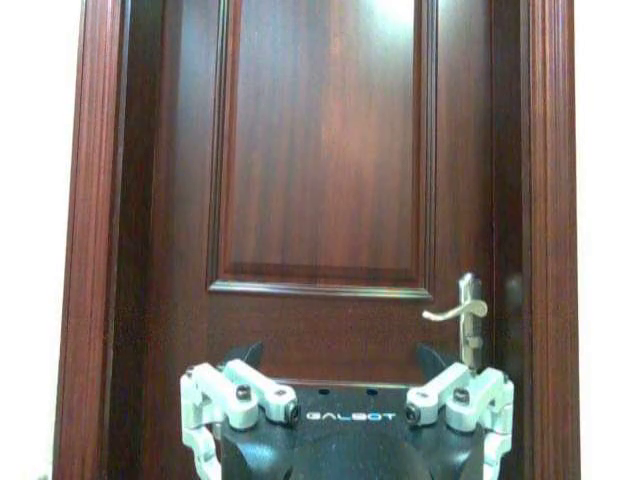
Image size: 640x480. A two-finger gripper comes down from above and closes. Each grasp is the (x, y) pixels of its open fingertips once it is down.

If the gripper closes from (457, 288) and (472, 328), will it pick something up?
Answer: Yes

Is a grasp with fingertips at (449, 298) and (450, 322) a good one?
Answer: Yes

